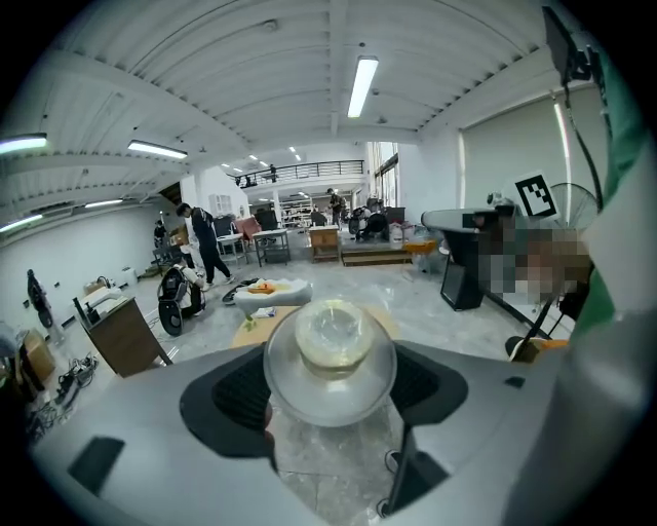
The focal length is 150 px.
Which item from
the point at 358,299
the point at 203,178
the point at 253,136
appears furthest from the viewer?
the point at 203,178

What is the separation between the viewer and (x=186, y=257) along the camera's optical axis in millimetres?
3395

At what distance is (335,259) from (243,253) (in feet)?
8.353

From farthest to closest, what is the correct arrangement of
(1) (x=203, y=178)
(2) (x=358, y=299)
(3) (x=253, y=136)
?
1. (1) (x=203, y=178)
2. (3) (x=253, y=136)
3. (2) (x=358, y=299)

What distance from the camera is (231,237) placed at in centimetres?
357.0

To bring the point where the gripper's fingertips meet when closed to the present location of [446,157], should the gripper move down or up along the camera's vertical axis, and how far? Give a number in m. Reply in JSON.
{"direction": "up", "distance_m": 2.121}

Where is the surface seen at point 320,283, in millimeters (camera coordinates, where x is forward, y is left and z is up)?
(2714, 123, -346)

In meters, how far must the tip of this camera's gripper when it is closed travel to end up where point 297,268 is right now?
3.387

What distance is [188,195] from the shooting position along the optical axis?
3524mm

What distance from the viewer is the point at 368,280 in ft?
8.636

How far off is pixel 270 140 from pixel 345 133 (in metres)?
1.747

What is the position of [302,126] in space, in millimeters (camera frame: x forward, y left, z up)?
(2675, 542, 2917)

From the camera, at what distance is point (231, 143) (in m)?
2.456

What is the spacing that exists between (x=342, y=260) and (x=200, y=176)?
4.419m

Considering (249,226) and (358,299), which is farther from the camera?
(249,226)

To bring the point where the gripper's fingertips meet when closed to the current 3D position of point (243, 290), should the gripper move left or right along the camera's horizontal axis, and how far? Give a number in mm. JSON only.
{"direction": "left", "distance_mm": 1127}

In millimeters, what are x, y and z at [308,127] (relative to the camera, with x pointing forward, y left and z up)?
(2753, 420, 2958)

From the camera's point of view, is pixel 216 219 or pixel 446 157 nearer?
pixel 446 157

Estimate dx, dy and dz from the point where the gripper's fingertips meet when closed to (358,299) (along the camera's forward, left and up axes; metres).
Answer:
(2.034, -0.429, -0.457)

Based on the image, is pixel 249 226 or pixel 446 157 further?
pixel 249 226

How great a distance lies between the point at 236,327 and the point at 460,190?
4.201 meters

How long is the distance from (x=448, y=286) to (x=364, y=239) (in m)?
2.952

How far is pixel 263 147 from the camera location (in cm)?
304.5

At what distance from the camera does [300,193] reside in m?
8.145

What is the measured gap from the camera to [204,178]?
3.350 m

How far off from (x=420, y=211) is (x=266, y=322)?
4225 millimetres

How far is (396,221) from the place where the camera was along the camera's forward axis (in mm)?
3908
